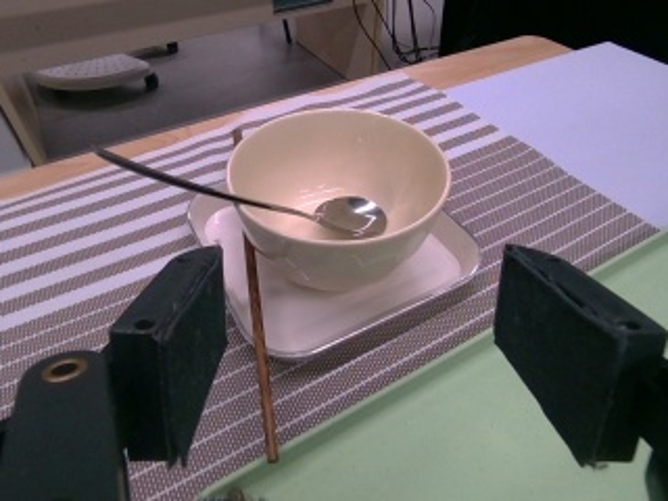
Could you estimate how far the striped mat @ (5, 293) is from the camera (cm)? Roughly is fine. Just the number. 26
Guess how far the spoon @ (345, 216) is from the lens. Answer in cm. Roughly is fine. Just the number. 29
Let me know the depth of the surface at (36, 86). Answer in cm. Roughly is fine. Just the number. 165
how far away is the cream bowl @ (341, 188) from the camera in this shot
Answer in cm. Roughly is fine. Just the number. 30
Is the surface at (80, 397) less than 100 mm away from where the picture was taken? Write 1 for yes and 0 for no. 1
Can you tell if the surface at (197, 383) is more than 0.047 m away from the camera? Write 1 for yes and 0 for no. 1
